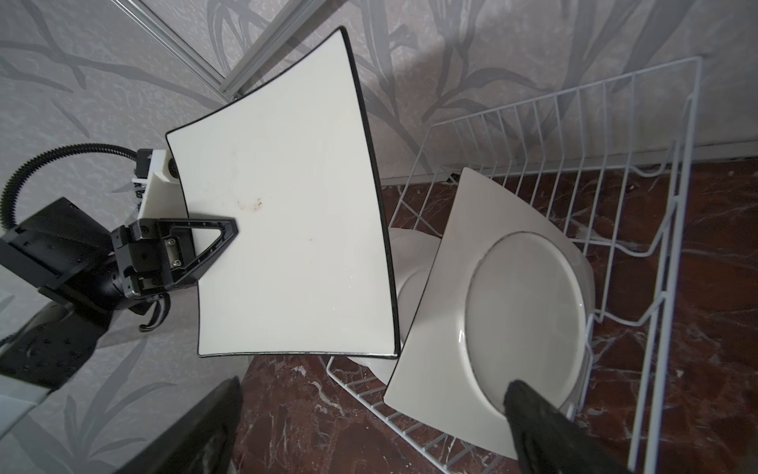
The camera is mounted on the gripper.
Question: Which way across the photo must the square cream plate at (506, 305) be dragged so that it reaches the inner square plate at (277, 162)? Answer right or left. Return JSON.
Answer: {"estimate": "left"}

Question: In image coordinates, must the inner square plate at (277, 162) move up or down to reach the square cream plate at (506, 305)? Return JSON.
Answer: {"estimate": "down"}

